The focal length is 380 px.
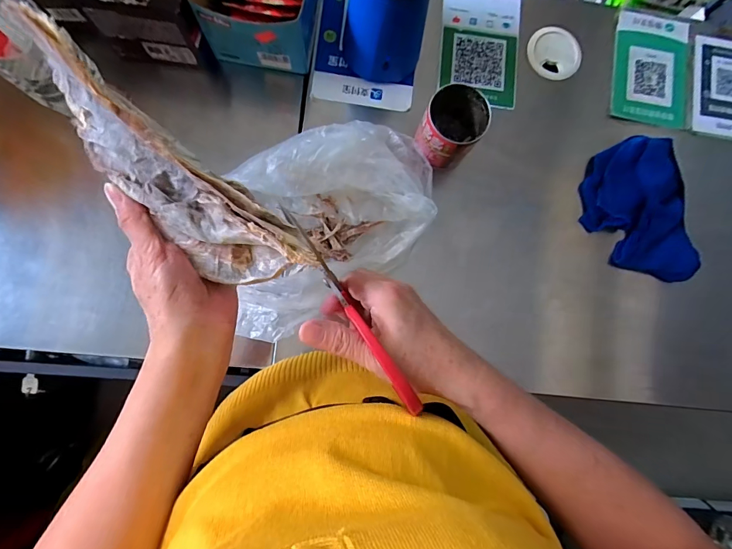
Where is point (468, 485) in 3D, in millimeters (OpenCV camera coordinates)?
(65, 135, 243)

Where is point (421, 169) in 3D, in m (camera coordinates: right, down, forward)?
(0.063, -0.119, 0.430)

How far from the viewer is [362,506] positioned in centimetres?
18.8

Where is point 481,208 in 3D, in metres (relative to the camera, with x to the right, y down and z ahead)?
(0.141, -0.080, 0.463)

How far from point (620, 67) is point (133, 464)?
66.4 cm

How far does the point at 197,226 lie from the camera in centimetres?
25.4

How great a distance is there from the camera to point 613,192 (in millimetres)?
452

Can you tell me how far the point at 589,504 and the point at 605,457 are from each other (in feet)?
0.108

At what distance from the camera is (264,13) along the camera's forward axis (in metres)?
0.378

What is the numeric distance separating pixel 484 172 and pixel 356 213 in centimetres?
17.2

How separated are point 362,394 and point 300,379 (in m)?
0.055

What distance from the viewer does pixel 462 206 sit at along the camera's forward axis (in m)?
0.463

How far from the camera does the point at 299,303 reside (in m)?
0.398

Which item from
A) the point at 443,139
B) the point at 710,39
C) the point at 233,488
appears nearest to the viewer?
the point at 233,488

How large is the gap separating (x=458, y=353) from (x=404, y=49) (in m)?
0.341

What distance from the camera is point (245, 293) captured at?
39.4 centimetres

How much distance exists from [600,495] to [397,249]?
26.6 centimetres

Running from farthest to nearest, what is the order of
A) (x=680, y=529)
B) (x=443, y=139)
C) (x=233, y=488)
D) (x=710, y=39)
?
1. (x=710, y=39)
2. (x=443, y=139)
3. (x=680, y=529)
4. (x=233, y=488)

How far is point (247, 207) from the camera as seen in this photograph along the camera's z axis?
25.1 centimetres

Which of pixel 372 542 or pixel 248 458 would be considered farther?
pixel 248 458

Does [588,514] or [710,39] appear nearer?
[588,514]

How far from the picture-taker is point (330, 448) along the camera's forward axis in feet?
0.749
